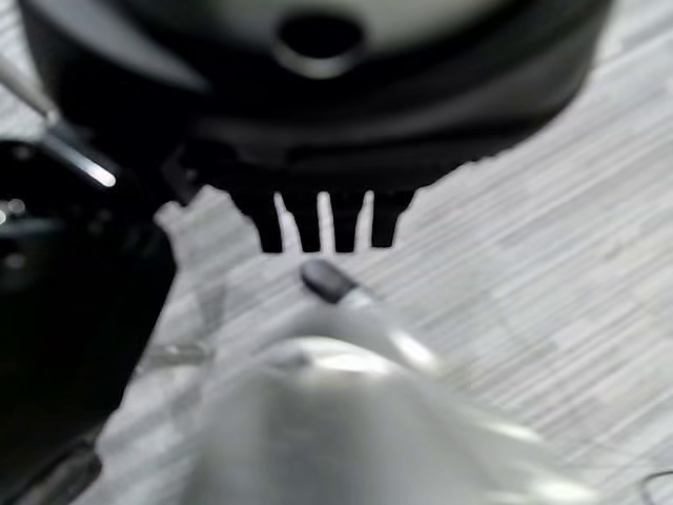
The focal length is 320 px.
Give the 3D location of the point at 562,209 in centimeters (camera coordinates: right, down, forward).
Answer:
(44.7, -10.4, 62.5)

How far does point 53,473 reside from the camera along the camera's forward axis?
79 millimetres

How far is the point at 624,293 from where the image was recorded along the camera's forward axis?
0.585 m

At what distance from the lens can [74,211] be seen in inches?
2.38

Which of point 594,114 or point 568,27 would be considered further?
point 594,114

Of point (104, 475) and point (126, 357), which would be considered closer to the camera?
point (126, 357)

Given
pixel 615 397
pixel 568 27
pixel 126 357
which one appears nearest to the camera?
pixel 568 27

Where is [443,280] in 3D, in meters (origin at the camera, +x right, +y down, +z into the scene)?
(0.211, 0.034, 0.616)

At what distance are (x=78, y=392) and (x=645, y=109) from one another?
96.5cm

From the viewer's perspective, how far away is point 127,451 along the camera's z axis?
0.616 m

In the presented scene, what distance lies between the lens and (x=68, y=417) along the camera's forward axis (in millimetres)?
65

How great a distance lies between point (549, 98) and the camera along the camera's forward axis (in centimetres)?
6.0

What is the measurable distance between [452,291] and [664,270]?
0.390m

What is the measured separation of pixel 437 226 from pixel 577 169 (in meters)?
0.303

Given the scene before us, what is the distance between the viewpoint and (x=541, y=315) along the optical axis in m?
0.589

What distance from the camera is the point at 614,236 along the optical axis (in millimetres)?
607

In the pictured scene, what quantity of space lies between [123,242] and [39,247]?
0.014m

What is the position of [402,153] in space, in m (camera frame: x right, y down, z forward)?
(0.013, -0.022, 0.062)

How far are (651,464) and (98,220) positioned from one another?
832 mm

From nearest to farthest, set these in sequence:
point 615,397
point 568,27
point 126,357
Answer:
point 568,27 < point 126,357 < point 615,397

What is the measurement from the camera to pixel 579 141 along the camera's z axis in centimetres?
64.9

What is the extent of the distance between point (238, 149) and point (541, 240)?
69.5 cm

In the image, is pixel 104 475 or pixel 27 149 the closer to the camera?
pixel 27 149
